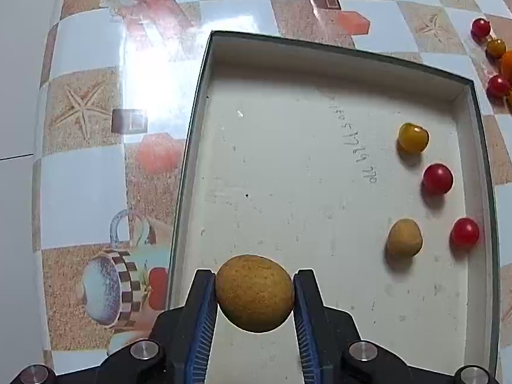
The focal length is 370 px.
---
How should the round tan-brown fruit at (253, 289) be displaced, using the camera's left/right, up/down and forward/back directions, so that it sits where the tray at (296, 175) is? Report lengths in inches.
1.1 inches right, 1.5 inches up, 5.4 inches forward
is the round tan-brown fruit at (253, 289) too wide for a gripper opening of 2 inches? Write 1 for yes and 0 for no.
0
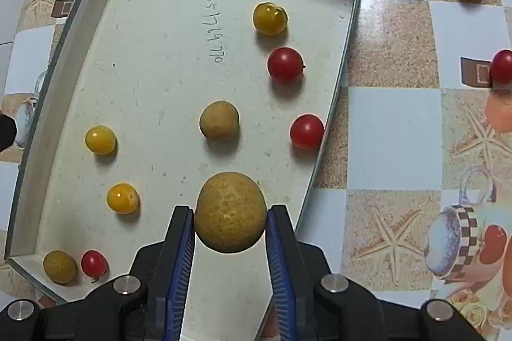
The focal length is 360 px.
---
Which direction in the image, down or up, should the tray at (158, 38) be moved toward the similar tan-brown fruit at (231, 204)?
Down
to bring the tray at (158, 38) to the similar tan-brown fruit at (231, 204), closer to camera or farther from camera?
Closer
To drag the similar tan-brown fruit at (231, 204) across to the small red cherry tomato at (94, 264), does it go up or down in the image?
Down
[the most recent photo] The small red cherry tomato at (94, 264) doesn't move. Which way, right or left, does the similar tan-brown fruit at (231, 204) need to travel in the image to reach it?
Left
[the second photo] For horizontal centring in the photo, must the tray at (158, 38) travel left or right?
Right
